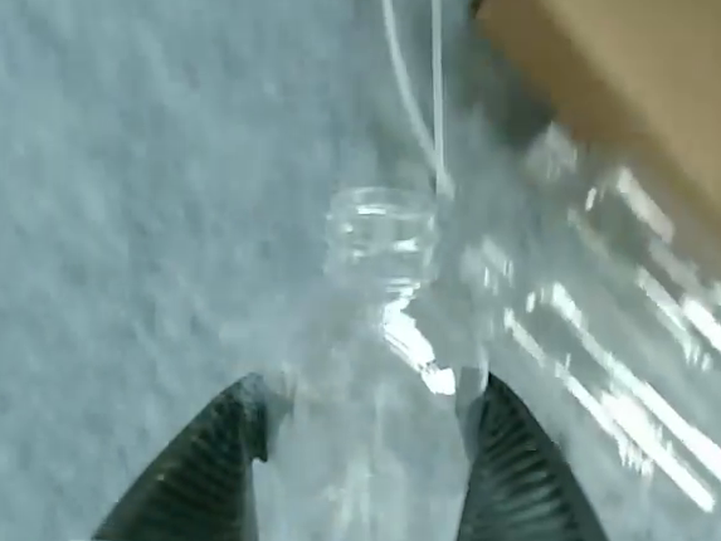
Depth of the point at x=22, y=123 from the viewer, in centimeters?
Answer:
~20.1 cm
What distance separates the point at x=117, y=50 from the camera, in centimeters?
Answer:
~20.4 cm
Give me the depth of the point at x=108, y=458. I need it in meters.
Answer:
~0.196 m
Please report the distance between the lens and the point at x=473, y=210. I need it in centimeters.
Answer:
~21.1 cm
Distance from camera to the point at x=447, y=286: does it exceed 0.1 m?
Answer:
yes
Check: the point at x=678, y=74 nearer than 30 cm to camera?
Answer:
yes
